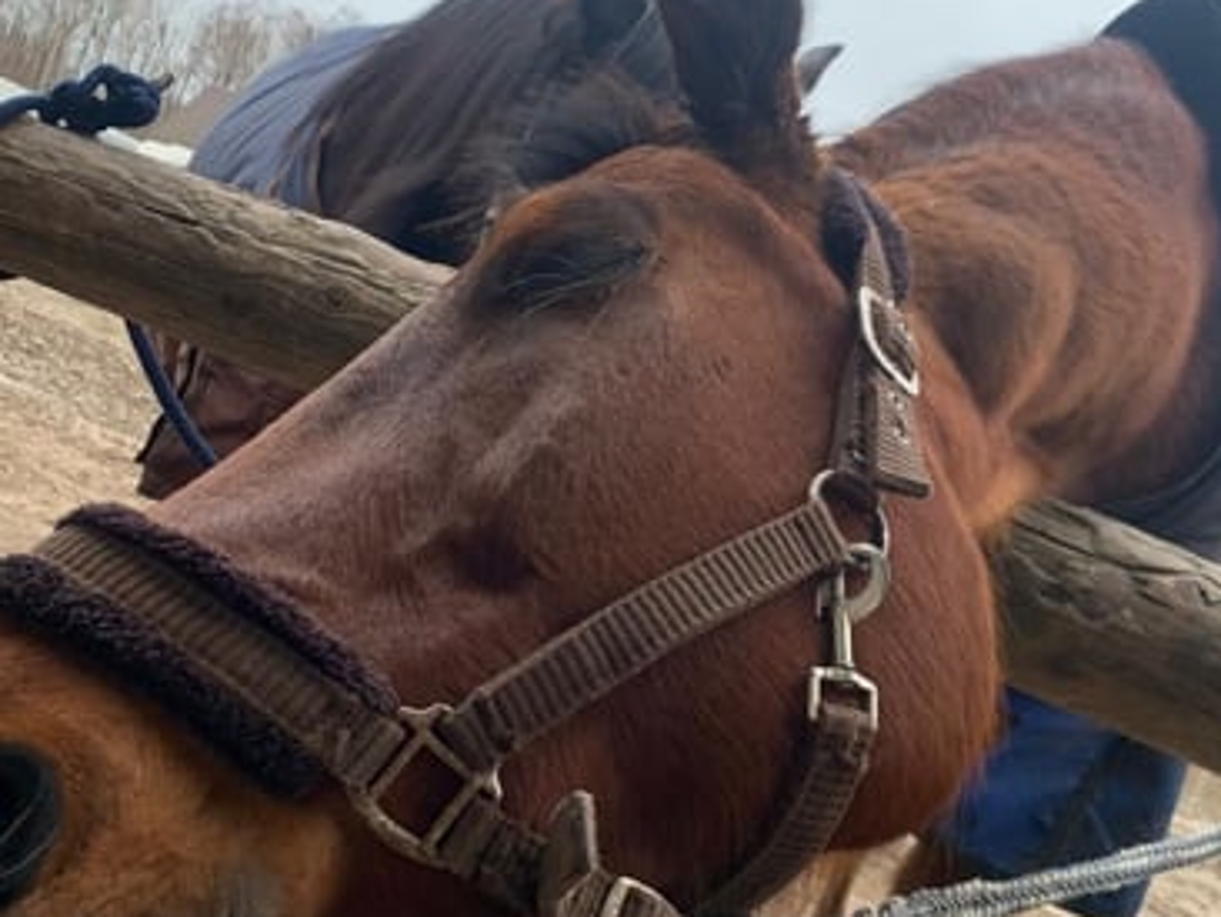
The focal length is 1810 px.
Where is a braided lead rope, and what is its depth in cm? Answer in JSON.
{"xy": [1032, 891], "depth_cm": 89.3}
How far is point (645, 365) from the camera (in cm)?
82.3
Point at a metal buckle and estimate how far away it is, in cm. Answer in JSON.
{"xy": [398, 768], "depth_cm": 70.1}
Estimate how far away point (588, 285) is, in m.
0.846
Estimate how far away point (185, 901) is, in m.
0.650
